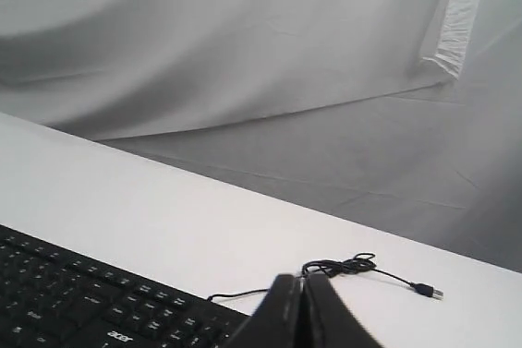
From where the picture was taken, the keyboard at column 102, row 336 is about 37.4 cm away.
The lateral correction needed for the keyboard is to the left.
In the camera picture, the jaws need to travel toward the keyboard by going down.
